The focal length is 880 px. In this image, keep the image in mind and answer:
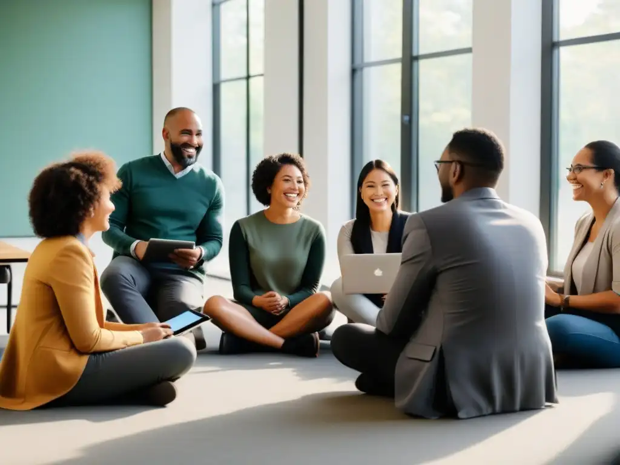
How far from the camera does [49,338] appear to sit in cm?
352

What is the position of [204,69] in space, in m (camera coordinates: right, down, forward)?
(-1.45, -2.22, 12.05)

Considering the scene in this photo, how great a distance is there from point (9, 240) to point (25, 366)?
27.0ft

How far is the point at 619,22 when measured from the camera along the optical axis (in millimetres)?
6086

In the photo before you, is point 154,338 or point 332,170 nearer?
point 154,338

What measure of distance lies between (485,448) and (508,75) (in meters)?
3.69

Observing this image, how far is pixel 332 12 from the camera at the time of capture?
8500 mm

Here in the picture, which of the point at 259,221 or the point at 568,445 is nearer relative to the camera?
the point at 568,445

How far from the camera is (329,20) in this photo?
27.8 feet

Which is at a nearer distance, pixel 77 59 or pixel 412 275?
pixel 412 275

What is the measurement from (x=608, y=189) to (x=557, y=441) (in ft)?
6.38

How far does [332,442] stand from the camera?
3.24 m

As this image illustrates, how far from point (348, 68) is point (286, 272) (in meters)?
3.82

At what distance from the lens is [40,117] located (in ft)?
38.0

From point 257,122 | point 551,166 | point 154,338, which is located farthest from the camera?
point 257,122

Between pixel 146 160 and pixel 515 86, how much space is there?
8.68 feet

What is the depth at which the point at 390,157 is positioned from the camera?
8398mm

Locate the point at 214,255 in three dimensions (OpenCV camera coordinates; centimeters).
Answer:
(-61, 15, 555)

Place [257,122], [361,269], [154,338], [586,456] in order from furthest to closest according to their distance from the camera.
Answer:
[257,122] → [361,269] → [154,338] → [586,456]

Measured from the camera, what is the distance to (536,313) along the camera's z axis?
3549 millimetres

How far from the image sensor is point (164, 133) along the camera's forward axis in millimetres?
5547

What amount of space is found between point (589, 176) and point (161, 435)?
2750mm

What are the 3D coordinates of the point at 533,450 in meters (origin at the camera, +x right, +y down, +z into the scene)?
(0.79, 0.78, 3.14)
